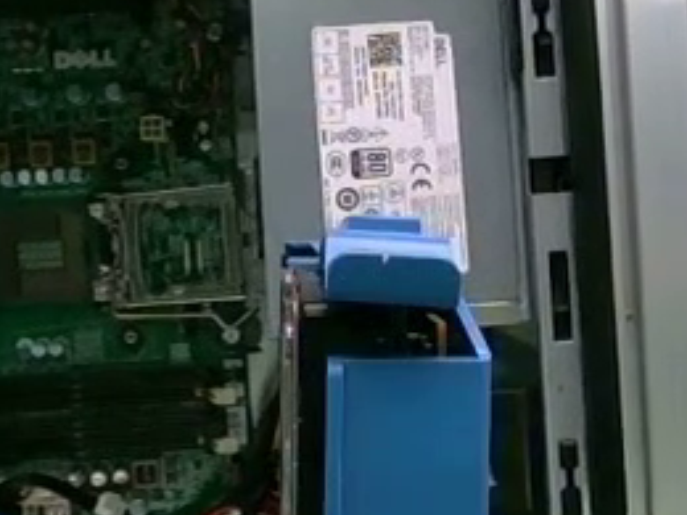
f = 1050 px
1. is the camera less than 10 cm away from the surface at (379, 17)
nope
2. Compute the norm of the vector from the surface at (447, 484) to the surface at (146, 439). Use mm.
343 mm
